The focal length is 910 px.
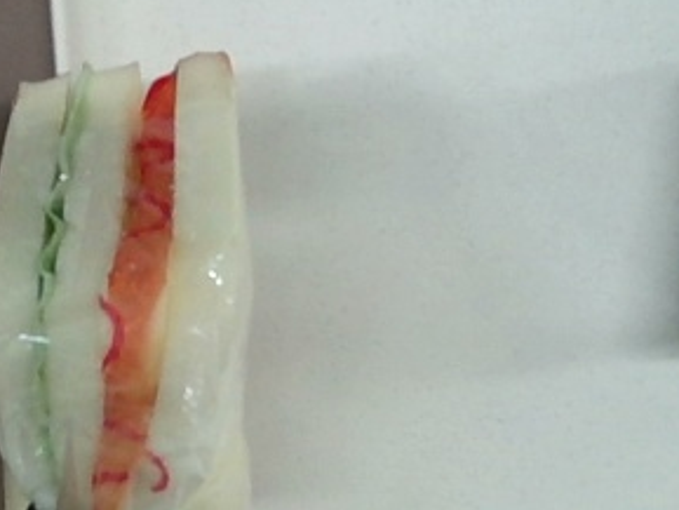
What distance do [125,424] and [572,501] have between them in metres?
0.187

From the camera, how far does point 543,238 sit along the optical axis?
267mm

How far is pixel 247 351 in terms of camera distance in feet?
0.875

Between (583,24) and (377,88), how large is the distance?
58 mm

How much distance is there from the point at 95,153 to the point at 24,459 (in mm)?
53

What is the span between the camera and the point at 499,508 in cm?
28.7

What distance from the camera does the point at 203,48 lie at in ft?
0.801

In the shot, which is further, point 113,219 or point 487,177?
point 487,177

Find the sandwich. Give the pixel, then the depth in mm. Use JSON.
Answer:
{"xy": [113, 294], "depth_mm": 144}

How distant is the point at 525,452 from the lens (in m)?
0.283

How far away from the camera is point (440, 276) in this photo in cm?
26.7

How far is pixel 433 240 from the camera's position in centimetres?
26.4

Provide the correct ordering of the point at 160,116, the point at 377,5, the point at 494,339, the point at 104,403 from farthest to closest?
the point at 494,339, the point at 377,5, the point at 160,116, the point at 104,403

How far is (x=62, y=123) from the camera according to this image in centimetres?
16.1

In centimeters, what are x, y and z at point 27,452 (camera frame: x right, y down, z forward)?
(-4.8, 3.1, 13.9)

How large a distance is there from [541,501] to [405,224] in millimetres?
95

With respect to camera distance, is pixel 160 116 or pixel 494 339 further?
pixel 494 339

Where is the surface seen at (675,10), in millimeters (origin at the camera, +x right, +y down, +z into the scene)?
(90, -67, 254)

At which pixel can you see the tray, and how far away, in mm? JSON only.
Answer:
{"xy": [525, 83], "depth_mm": 255}
